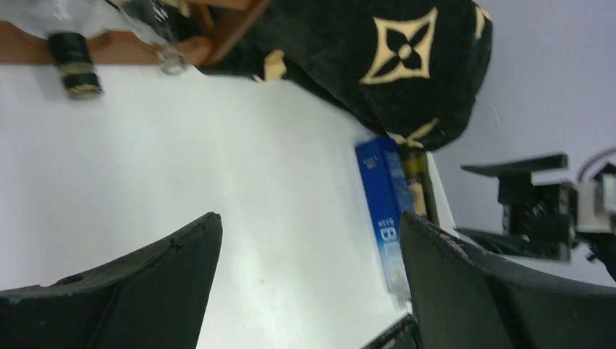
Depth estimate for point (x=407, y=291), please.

54.7 centimeters.

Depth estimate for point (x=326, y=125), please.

56.7 centimeters.

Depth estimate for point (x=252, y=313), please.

36.8 centimeters.

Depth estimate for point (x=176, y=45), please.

36.6 centimeters.

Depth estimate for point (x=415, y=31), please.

47.3 centimeters.

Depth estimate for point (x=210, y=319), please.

33.4 centimeters.

